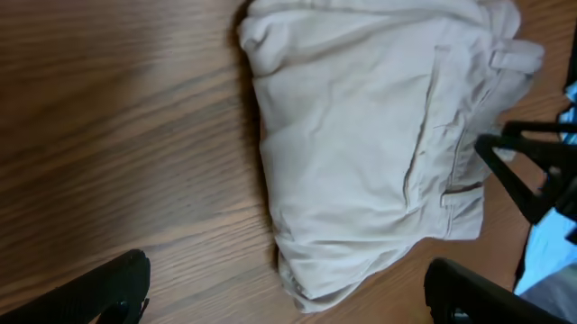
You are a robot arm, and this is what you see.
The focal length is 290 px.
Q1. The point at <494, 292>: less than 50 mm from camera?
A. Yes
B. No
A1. B. No

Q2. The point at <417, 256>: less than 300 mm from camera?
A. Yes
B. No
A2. B. No

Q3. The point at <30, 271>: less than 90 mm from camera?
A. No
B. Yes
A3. A. No

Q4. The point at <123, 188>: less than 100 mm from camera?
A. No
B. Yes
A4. A. No

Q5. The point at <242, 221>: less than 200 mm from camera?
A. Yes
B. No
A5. B. No

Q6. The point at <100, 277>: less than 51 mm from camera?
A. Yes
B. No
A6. B. No

